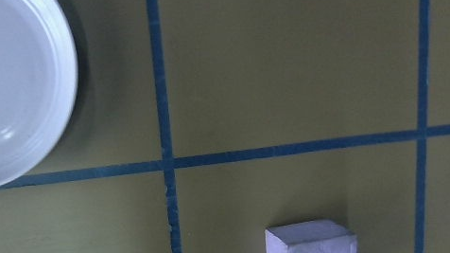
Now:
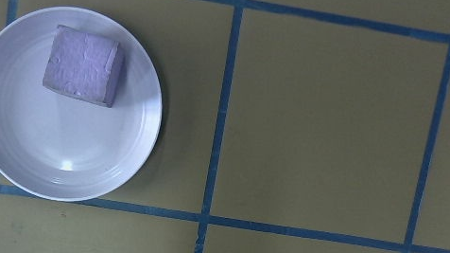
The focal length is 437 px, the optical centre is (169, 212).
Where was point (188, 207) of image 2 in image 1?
[144, 155]
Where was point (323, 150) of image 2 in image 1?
[293, 38]
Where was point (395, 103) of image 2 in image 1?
out of view
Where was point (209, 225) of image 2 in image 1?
[176, 171]
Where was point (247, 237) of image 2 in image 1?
[226, 173]
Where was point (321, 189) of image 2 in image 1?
[302, 89]
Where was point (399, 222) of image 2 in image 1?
[405, 104]
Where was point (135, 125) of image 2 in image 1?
[48, 69]
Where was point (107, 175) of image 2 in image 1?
[31, 143]
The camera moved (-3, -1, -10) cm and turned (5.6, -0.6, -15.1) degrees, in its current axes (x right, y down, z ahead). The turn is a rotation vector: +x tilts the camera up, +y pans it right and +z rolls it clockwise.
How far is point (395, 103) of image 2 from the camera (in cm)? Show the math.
Same point in image 1: out of view, so can't triangulate
Depth by eye ≈ 48.8 cm
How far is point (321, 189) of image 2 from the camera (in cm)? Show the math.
Same point in image 1: (302, 89)
Lens distortion: small
Without the rotation = (302, 89) rotated by (-5.6, 0.6, 15.1) degrees = (326, 172)
Shift in y = 172 - 189 = -17 px
Pixels from centre = 172 - 212 = -40 px
Depth = (focal length · move down - pixels from centre · move ahead) / shift = (437 · (-1) - (-40) · (-10)) / (-17) = (-437 - 400) / (-17) = -837 / (-17) = 49.2 cm
